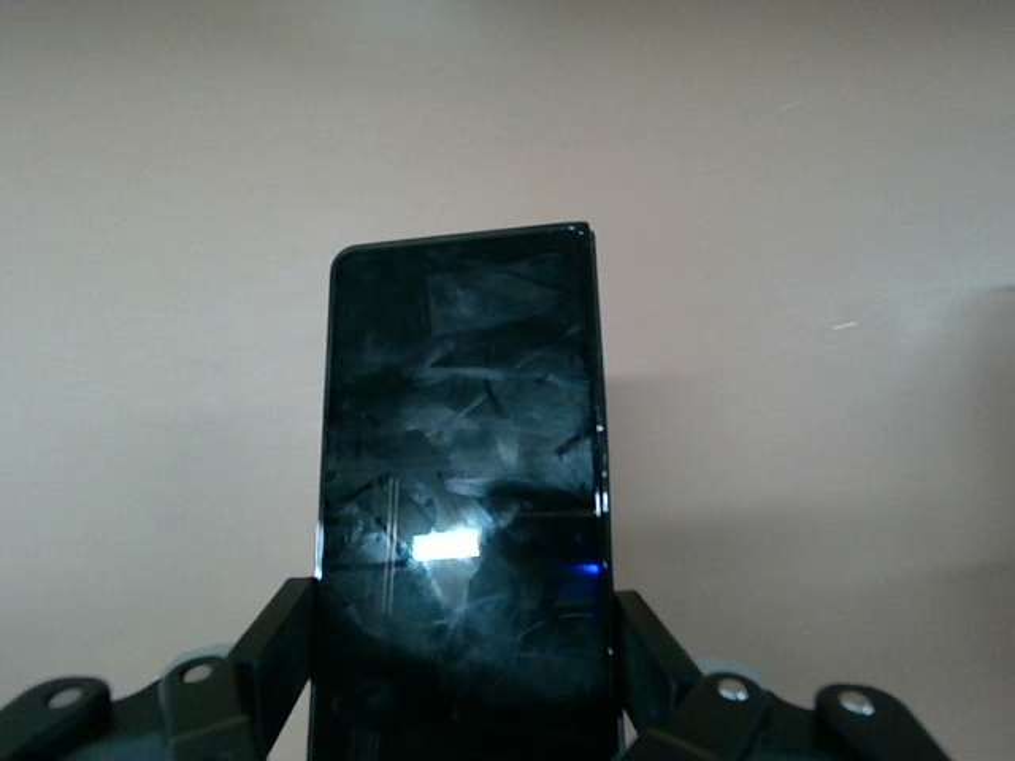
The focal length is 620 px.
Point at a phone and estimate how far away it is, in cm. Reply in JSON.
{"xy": [463, 638], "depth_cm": 13.7}
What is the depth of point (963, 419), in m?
0.34
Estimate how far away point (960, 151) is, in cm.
35.6
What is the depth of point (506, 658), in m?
0.14
